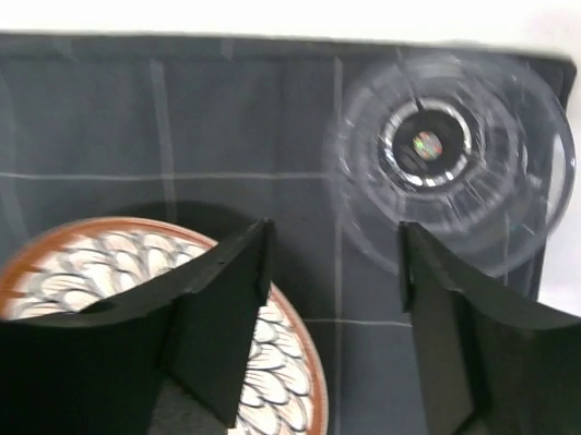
Input: Do you know how far the fingertips are from the plate located at (58, 255) (millimetres)? Leave out the unit.
Output: 182
